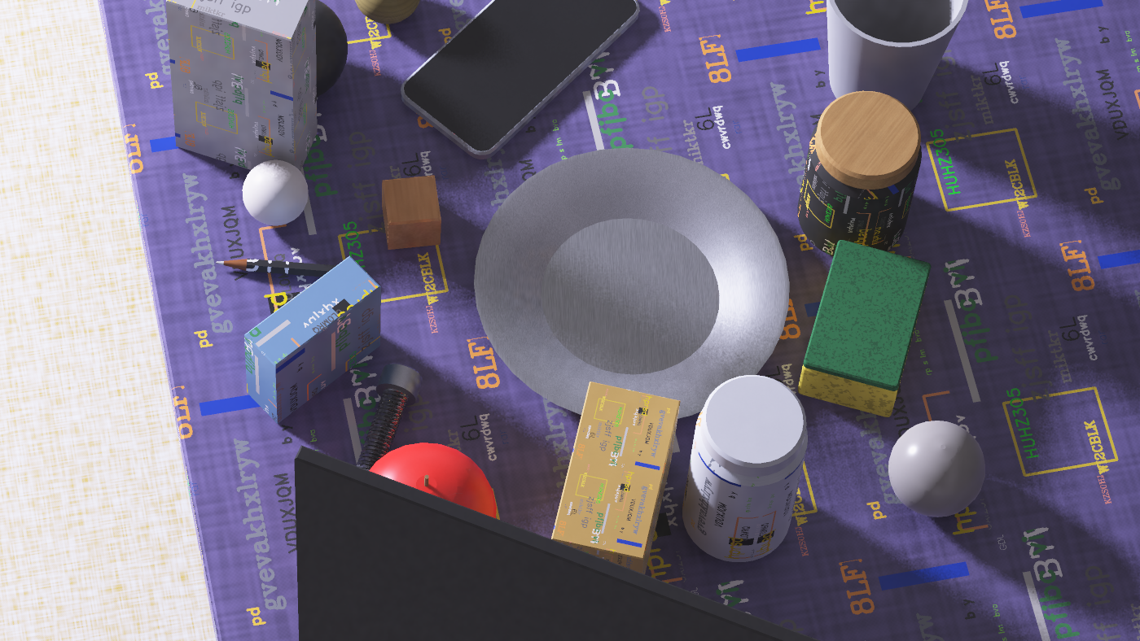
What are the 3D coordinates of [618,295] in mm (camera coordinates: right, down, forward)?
(29, -15, 2437)

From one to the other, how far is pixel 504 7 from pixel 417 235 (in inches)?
7.01

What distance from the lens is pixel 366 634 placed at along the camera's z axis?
1997mm

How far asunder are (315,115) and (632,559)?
375 millimetres

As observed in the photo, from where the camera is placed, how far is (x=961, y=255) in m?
2.466

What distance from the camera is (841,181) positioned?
2386 millimetres

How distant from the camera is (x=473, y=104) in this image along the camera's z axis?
2492mm

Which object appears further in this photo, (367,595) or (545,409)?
(545,409)

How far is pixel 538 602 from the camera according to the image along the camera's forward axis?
188.7 cm

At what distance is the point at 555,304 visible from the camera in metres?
2.432

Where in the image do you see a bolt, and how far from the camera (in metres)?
(389,411), 2.374 metres

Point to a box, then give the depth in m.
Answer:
(617, 475), 2.295 m

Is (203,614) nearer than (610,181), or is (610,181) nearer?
(610,181)

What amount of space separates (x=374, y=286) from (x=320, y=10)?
203 mm

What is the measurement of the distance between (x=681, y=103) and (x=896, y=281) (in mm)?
196

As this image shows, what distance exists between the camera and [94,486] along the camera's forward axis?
3153 millimetres

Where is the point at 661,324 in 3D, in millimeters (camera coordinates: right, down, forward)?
(55, 3, 2428)

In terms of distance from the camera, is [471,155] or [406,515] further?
[471,155]

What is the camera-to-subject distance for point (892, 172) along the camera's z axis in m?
2.376
